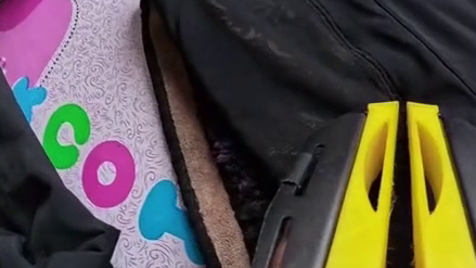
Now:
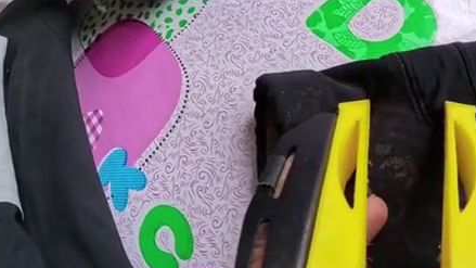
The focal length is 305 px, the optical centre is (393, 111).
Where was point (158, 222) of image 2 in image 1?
[59, 122]
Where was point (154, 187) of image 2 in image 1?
[53, 94]
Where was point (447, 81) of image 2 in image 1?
out of view
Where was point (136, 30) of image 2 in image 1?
out of view
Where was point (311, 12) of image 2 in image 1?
out of view
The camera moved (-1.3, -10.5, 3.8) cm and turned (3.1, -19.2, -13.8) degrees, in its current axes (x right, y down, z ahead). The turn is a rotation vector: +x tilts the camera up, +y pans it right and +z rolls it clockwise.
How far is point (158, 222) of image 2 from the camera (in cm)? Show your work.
Same point in image 1: (59, 122)
Lens distortion: too large to triangulate
Depth ≈ 15.8 cm
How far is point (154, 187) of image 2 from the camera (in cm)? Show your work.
Same point in image 1: (53, 94)
Lens distortion: too large to triangulate
Depth ≈ 16.6 cm
